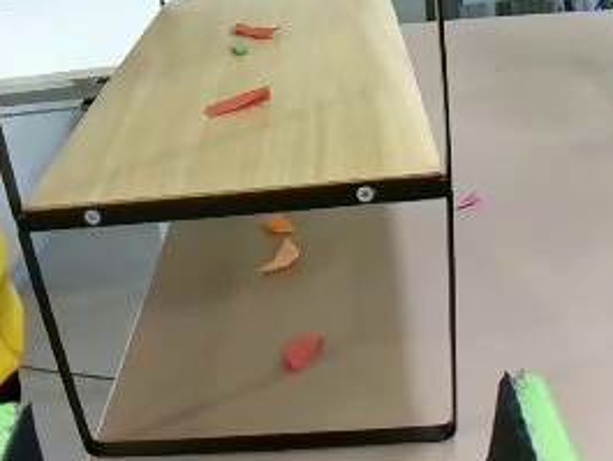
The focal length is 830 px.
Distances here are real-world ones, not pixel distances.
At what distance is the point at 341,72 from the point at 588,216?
0.835ft

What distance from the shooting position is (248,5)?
0.669 metres

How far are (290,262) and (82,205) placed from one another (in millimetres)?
253

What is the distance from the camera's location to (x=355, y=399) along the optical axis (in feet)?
1.578

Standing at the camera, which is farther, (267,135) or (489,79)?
(489,79)

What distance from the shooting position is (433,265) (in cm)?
59.5

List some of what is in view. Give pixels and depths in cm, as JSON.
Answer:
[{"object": "shelf", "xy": [246, 112], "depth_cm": 46.0}]

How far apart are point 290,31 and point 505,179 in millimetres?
234

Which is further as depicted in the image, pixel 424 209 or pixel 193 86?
pixel 424 209

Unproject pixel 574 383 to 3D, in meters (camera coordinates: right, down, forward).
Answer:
(0.158, 0.090, 0.469)

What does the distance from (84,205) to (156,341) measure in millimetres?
185

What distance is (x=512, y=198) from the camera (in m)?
0.670

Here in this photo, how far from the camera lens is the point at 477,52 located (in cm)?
98.9

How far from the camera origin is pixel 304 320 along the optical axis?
55.6 cm

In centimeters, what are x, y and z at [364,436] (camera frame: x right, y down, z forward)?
(3.3, 11.2, 44.5)

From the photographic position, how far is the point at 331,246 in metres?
0.635

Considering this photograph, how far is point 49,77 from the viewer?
114.8 cm

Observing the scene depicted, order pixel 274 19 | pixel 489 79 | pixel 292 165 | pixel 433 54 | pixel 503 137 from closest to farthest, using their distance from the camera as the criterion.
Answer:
pixel 292 165 < pixel 274 19 < pixel 503 137 < pixel 489 79 < pixel 433 54
